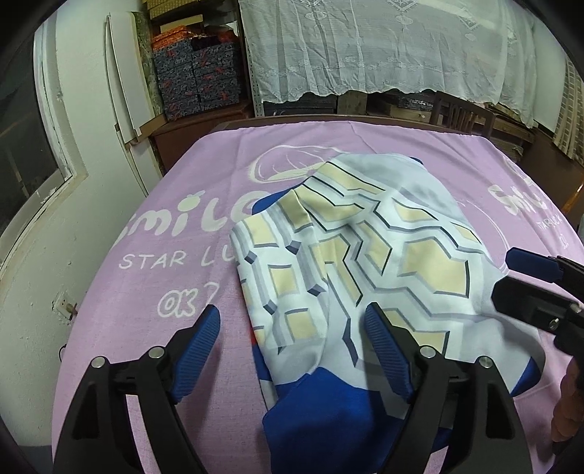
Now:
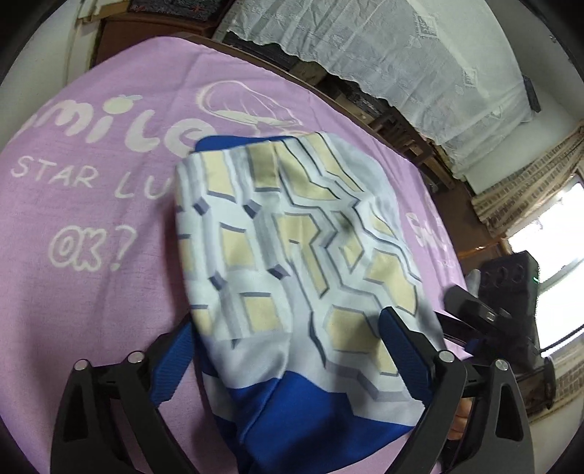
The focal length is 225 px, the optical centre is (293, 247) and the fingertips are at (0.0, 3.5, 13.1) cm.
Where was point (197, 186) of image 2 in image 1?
[245, 244]
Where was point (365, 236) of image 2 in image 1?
[391, 234]
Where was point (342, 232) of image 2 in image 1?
[366, 239]
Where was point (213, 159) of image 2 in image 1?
[254, 220]
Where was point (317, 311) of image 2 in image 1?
[352, 318]
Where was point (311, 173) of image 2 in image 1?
[333, 198]
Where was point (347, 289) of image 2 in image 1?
[380, 290]
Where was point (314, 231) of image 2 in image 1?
[345, 248]
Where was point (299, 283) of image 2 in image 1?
[336, 296]
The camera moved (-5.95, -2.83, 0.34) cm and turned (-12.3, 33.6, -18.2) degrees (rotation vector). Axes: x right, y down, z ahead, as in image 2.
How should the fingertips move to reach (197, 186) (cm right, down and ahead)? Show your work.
Match in image 1: (245, 244)
Lens distortion: small
Corrected for the turn = (245, 244) rotated by (12.3, -33.6, 18.2) degrees = (74, 133)
Disparity in x = 74 - 197 = -123 px
Pixels from centre = 74 - 293 = -219 px
Depth = (focal length × move right - pixels from centre × move ahead) / disparity = (225 × (-5.95) - (-219) × 0.34) / (-123) = (-1338.75 - (-74.46)) / (-123) = -1264.29 / (-123) = 10.3 cm
Right of the camera ≈ -4.8 cm
Down from the camera ≈ -3.1 cm
From the fingertips = (right, down, depth) - fingertips = (-4.8, -3.1, 10.3) - (0.0, 3.5, 13.1) = (-4.8, -6.6, -2.8) cm
Is that point where the fingertips would close? no
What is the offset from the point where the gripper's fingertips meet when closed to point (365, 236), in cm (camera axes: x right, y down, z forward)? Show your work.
Match in image 1: (391, 234)
Lens distortion: small
Corrected for the turn = (391, 234) rotated by (12.3, -33.6, 18.2) degrees = (262, 196)
Disparity in x = 262 - 365 = -103 px
Pixels from centre = 262 - 293 = -31 px
Depth = (focal length × move right - pixels from centre × move ahead) / disparity = (225 × (-5.95) - (-31) × 0.34) / (-103) = (-1338.75 - (-10.54)) / (-103) = -1328.21 / (-103) = 12.9 cm
Right of the camera ≈ 4.3 cm
Down from the camera ≈ -0.7 cm
From the fingertips = (right, down, depth) - fingertips = (4.3, -0.7, 12.9) - (0.0, 3.5, 13.1) = (4.3, -4.2, -0.2) cm
Is that point where the fingertips would close? no
